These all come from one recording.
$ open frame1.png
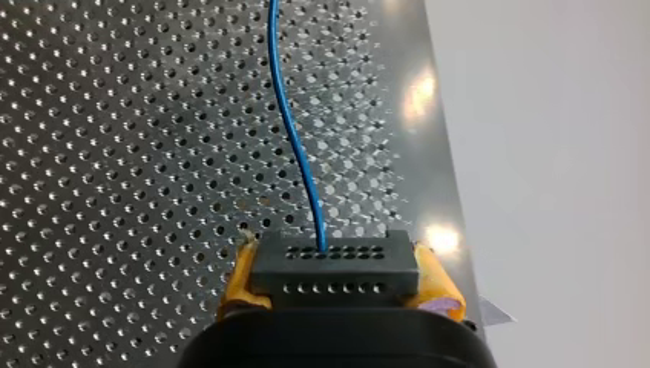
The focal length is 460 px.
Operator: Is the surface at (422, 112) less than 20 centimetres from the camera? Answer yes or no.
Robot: no
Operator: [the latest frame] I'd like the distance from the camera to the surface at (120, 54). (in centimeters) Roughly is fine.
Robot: The surface at (120, 54) is at a depth of 40 centimetres.
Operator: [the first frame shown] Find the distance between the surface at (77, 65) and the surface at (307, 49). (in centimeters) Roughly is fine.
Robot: Straight-line distance, the surface at (77, 65) to the surface at (307, 49): 20 centimetres.
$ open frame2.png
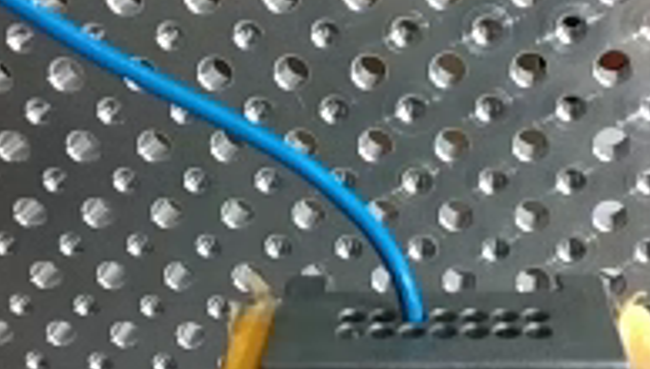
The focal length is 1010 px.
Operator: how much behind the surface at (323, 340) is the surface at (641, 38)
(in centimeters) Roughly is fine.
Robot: Compared with the surface at (323, 340), the surface at (641, 38) is farther from the lens by 12 centimetres.
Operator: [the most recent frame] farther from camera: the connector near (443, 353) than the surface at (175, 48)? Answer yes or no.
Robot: no
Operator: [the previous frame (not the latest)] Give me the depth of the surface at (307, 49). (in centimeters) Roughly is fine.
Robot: The distance between the lens and the surface at (307, 49) is 41 centimetres.
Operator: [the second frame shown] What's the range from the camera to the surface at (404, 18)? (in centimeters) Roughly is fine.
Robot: Relative to the camera, the surface at (404, 18) sits at a depth of 25 centimetres.
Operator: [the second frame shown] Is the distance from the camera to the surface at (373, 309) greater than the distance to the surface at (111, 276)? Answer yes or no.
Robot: no
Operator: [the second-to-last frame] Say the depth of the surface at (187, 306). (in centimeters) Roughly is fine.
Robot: The estimated depth of the surface at (187, 306) from the camera is 39 centimetres.
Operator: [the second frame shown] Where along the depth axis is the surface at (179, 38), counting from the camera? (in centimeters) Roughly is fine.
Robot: The surface at (179, 38) has a depth from the camera of 26 centimetres.
